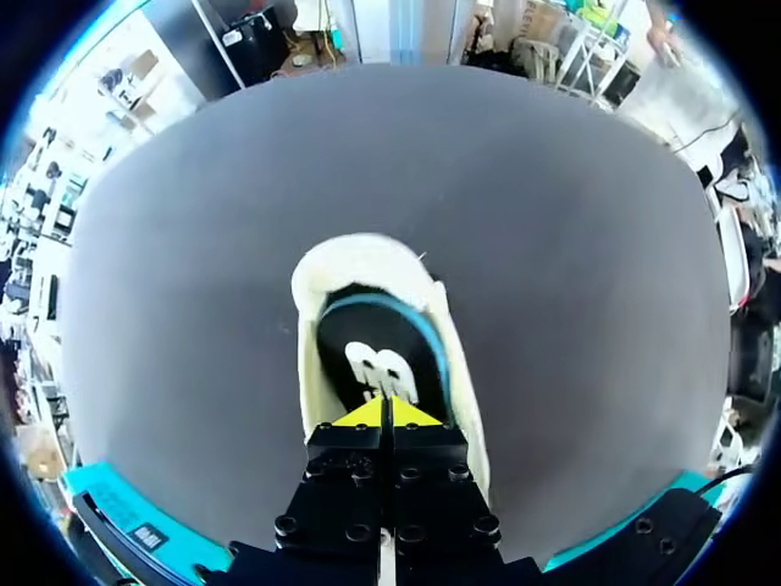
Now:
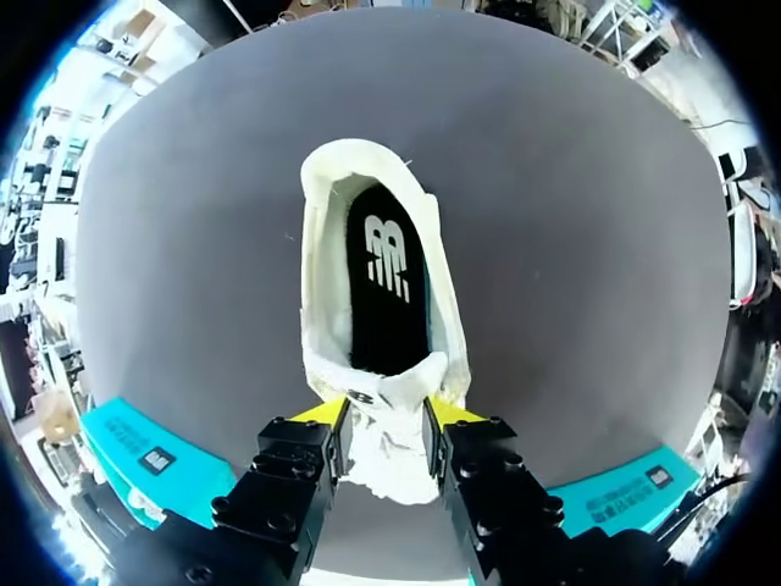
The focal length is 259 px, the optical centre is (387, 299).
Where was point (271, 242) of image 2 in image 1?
[265, 330]
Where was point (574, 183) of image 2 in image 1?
[579, 245]
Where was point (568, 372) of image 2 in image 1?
[587, 440]
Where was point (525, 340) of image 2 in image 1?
[543, 418]
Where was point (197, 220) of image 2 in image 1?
[186, 296]
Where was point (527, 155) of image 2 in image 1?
[532, 222]
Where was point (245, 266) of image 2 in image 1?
[238, 354]
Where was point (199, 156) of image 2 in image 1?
[190, 226]
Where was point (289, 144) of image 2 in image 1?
[283, 221]
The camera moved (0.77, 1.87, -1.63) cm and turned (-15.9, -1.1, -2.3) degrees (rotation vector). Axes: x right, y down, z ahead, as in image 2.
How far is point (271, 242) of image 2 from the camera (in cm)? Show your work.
Same point in image 1: (265, 330)
Lens distortion: too large to triangulate
Depth ≈ 22.1 cm
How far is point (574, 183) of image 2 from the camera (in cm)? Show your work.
Same point in image 1: (579, 245)
Lens distortion: too large to triangulate
Depth ≈ 18.9 cm
